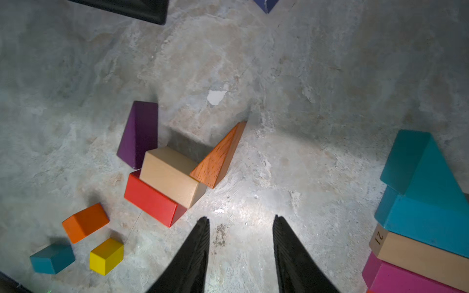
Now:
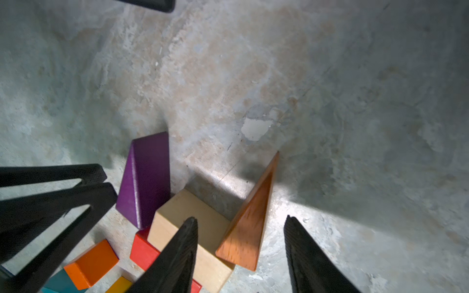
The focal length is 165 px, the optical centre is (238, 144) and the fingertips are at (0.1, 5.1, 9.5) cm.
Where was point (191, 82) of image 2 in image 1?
[174, 68]
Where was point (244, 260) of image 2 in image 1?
[208, 179]
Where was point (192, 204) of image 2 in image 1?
[174, 154]
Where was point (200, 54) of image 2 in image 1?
[181, 50]
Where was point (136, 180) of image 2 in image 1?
[135, 130]
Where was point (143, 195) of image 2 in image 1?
[138, 144]
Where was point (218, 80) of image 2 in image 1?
[192, 67]
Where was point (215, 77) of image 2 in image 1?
[190, 64]
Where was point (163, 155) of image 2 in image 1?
[153, 119]
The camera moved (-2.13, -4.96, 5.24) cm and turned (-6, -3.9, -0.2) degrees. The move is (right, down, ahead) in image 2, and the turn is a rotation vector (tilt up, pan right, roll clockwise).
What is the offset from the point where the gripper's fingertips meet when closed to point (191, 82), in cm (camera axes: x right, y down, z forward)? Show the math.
In image 1: (174, 68)
Lens distortion: small, but non-square pixels can throw off triangulation
Depth ≈ 10.6 cm
Right of the camera ≈ -3.0 cm
Down from the camera ≈ -3.7 cm
Offset = (right, down, depth) - fingertips = (-3.0, -3.7, 10.6) - (0.1, 5.1, 9.5) = (-3.1, -8.8, 1.1) cm
Between the fingers? no
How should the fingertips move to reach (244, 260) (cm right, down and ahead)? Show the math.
In image 1: (208, 179)
Lens distortion: small
Corrected for the turn = (208, 179) rotated by (6, 3.9, 0.2) degrees = (220, 161)
Disparity in y = 161 - 260 = -99 px
Pixels from centre = 161 - 144 = 17 px
Depth = (focal length * move down - pixels from centre * move ahead) / disparity = (165 * (-4.96) - 17 * 5.24) / (-99) = (-818.4 - 89.08) / (-99) = -907.48 / (-99) = 9.2 cm
Right of the camera ≈ 0.3 cm
Down from the camera ≈ 6.0 cm
Offset = (right, down, depth) - fingertips = (0.3, 6.0, 9.2) - (0.1, 5.1, 9.5) = (0.2, 0.9, -0.3) cm
Between the fingers? yes
